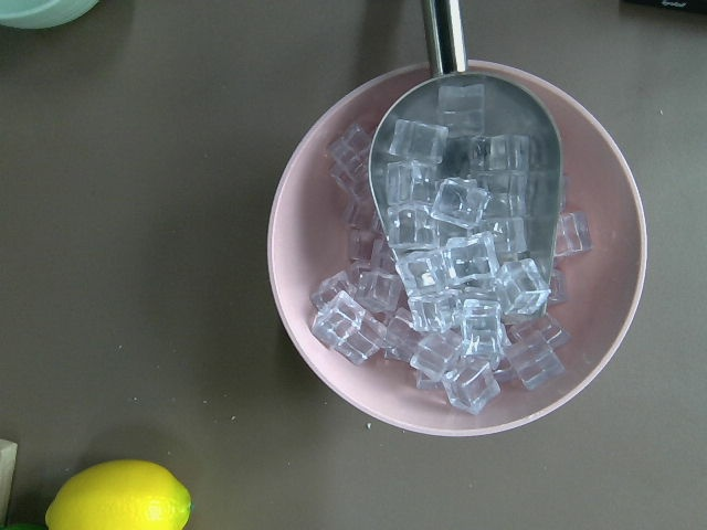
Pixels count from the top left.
Estimate the camera's range to the point at (363,507). (in inches) 14.6in
Given the point at (305,260) and the point at (78,264), return the one farther from the camera. the point at (78,264)
I want to know how far the point at (635,414) is from the camera. (in inches) 14.4in
Find the depth of the point at (166,454). (in inches) 14.7in
